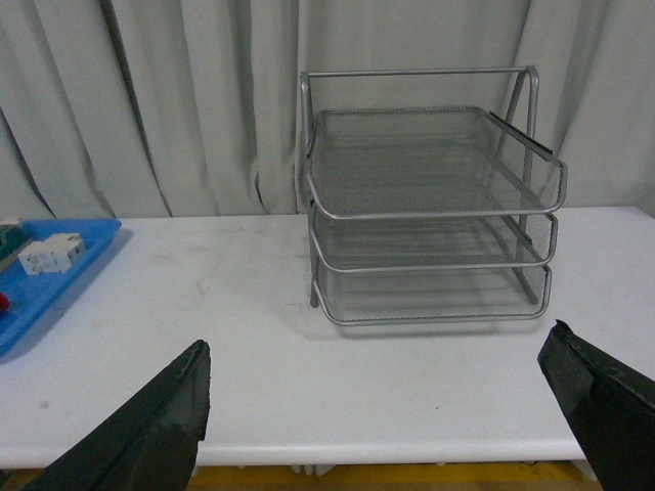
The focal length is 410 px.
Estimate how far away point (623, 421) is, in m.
0.076
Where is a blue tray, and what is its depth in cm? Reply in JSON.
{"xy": [31, 307], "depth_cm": 49.3}
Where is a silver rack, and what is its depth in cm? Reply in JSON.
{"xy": [440, 168], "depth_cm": 70.1}
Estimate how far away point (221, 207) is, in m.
0.730
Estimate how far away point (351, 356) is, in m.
0.456
